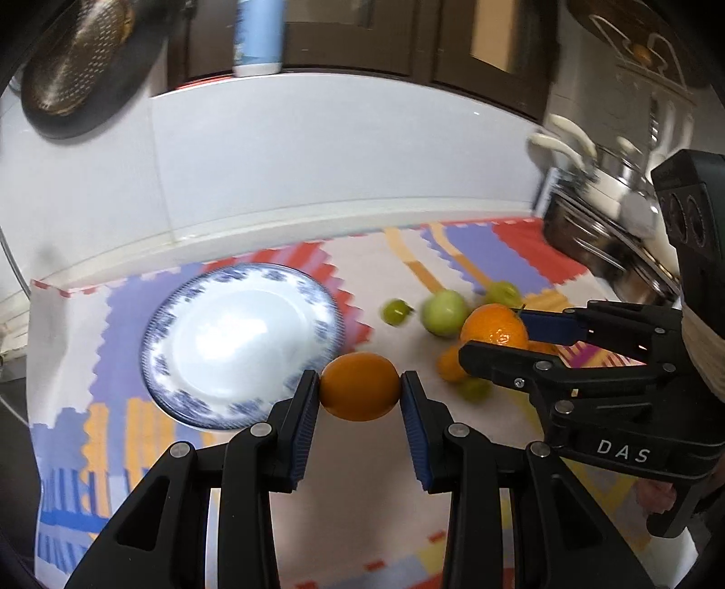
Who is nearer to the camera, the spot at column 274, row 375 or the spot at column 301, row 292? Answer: spot at column 274, row 375
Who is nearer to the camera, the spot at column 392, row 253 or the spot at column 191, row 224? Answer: spot at column 191, row 224
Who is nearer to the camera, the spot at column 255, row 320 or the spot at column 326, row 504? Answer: spot at column 326, row 504
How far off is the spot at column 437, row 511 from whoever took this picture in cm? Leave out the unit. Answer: 17.0
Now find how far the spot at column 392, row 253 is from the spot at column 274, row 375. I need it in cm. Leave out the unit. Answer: 24.7
